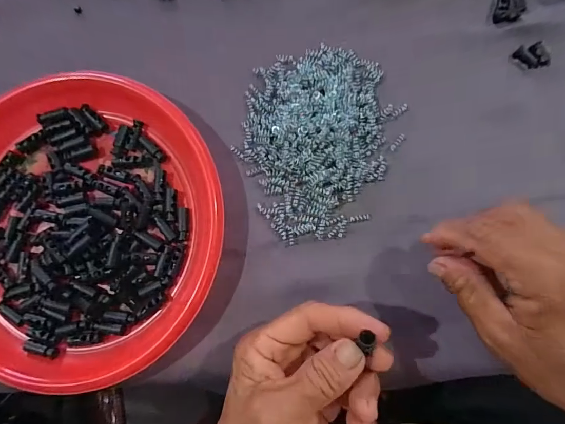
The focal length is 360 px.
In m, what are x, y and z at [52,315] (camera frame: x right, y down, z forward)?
(-0.173, 0.078, 0.262)

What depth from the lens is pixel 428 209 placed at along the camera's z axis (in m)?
0.264

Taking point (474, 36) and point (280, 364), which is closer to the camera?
point (280, 364)

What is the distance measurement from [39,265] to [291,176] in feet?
0.660

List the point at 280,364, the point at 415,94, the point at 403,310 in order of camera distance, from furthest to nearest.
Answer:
the point at 415,94 > the point at 403,310 > the point at 280,364

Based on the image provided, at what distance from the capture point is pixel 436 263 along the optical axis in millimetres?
222

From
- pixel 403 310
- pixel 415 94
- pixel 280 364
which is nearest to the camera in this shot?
pixel 280 364

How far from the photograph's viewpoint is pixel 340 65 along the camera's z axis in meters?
0.280

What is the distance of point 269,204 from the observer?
10.71 inches

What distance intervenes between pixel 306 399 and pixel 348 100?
204mm

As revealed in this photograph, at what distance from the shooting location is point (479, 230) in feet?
0.635

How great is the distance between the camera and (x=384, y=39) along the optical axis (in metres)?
0.291

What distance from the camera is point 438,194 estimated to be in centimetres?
26.5

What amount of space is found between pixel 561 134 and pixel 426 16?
0.130 meters

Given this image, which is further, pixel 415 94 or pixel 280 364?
pixel 415 94

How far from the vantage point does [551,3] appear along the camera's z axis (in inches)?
10.83

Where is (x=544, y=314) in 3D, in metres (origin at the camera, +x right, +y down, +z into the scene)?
(0.126, 0.050, 0.175)

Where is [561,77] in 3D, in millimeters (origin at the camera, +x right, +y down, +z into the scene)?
(198, -95, 270)

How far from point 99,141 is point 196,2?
0.464 feet

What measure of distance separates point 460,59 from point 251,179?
0.580ft

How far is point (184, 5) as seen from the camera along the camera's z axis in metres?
0.313

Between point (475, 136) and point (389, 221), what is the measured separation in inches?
3.39
